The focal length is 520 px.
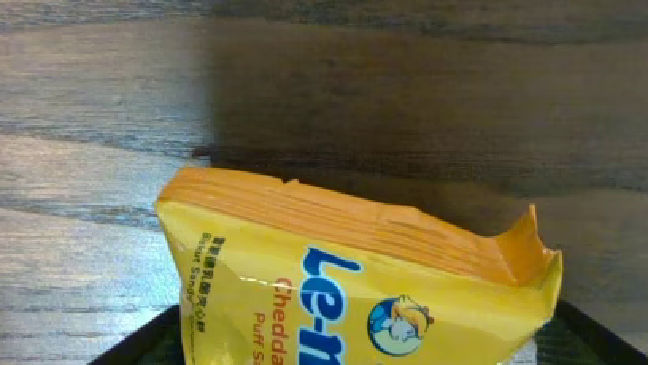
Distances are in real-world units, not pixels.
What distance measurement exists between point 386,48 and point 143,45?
4.1 centimetres

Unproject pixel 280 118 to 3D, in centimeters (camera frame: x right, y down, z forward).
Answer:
(-0.7, -1.1, 9.0)

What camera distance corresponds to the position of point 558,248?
91 mm

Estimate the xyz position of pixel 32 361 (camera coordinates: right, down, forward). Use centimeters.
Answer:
(-6.0, 3.7, 11.2)

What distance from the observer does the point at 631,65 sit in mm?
80

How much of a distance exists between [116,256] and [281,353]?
0.146 ft

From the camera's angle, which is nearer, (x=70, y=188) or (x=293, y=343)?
(x=293, y=343)

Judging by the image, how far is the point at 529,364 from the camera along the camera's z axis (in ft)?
0.327

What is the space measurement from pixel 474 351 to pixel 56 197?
0.259 ft

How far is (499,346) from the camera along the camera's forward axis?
0.228ft

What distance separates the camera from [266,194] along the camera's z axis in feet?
0.277

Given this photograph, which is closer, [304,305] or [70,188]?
[304,305]

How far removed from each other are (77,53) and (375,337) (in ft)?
0.225

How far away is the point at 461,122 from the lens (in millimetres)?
86

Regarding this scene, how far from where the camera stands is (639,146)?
84 millimetres

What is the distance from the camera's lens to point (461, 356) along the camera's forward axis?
0.228 ft

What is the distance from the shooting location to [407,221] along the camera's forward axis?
0.082m

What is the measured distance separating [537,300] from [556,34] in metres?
0.042

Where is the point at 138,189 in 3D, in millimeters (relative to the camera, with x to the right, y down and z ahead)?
(-34, 1, 97)
